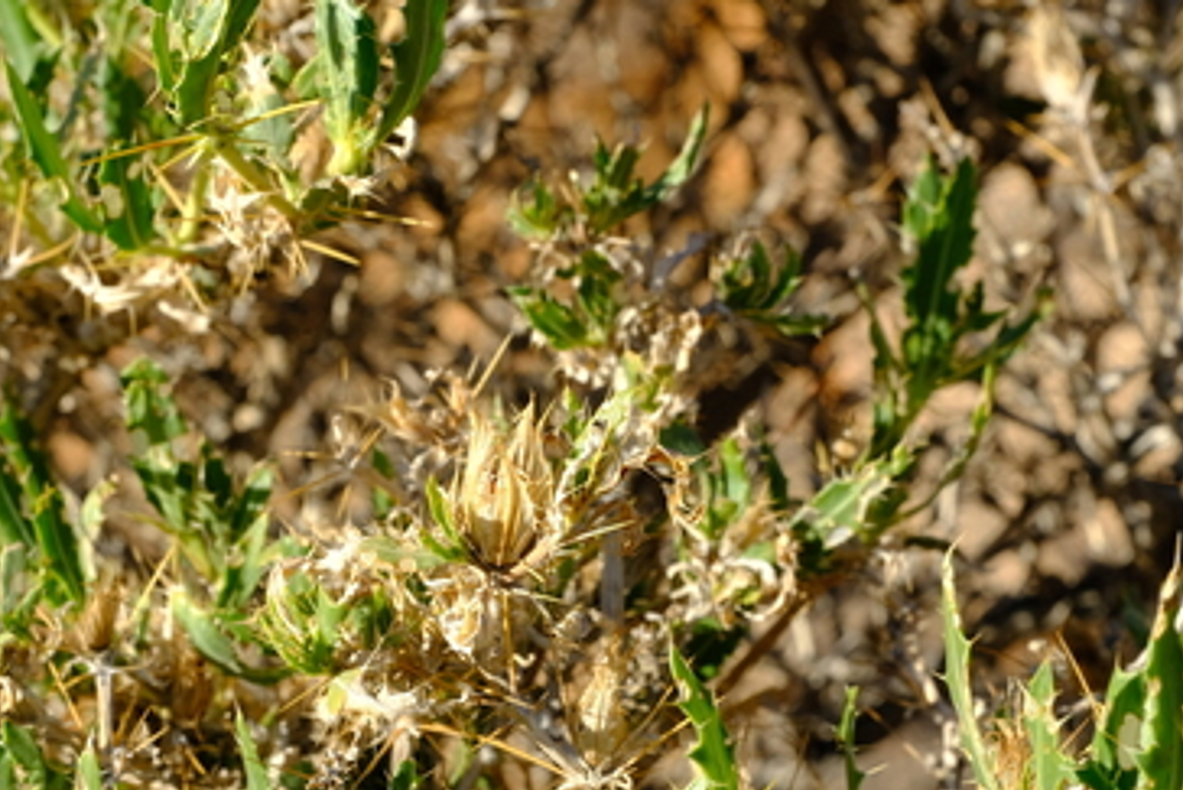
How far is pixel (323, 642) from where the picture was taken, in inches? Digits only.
14.8
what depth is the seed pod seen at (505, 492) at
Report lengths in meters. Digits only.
0.346
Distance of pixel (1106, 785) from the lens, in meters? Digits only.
0.338
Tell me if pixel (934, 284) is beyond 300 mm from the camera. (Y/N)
Y
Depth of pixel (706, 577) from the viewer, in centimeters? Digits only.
42.9
